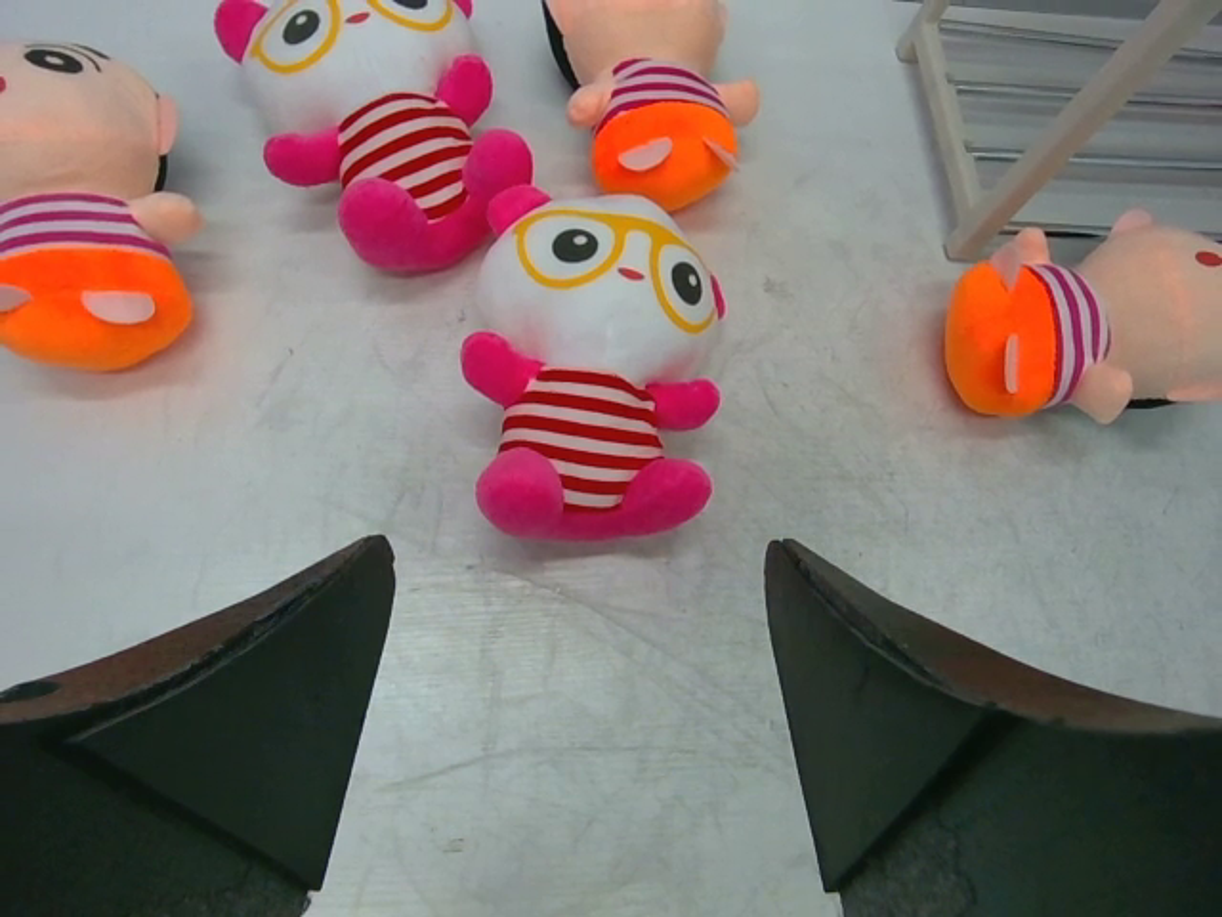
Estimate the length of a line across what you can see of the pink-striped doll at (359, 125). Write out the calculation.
Real size ≈ 13.2 cm
Endpoints: (265, 161), (490, 75)
Size in the image = sqrt((490 - 265)^2 + (161 - 75)^2) = 241 px
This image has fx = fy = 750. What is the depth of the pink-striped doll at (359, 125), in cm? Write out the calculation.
Depth = focal length * real size / size in the image = 750 * 13.2 / 241 = 41.1 cm
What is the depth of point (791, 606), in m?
0.127
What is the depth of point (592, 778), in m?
0.361
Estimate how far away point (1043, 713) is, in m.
0.065
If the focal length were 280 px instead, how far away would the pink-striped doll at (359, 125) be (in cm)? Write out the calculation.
Depth = focal length * real size / size in the image = 280 * 13.2 / 241 = 15.3 cm
